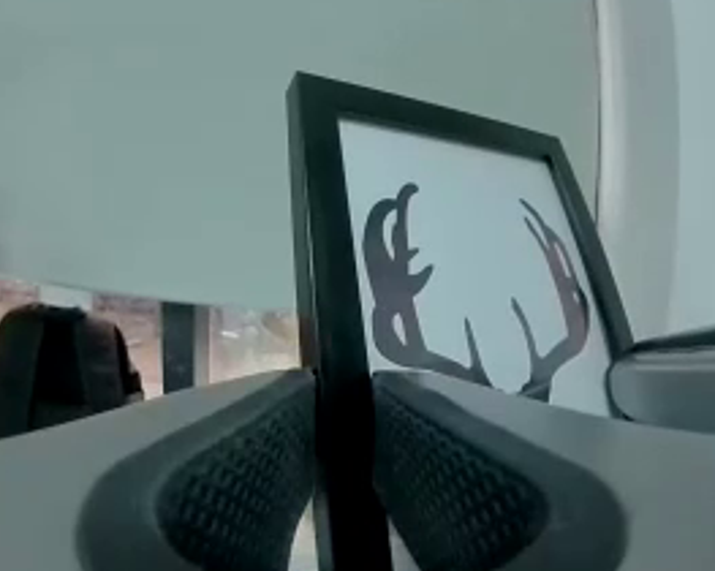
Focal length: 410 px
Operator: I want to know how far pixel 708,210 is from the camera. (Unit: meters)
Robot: 0.619 meters
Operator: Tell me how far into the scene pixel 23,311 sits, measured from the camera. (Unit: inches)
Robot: 27.8 inches
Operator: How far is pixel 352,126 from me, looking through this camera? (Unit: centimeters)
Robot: 13.6 centimeters
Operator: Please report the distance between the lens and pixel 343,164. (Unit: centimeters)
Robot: 13.3 centimeters
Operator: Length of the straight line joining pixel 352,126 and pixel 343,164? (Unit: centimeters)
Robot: 1.6 centimeters
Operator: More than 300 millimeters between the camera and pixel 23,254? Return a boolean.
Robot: true
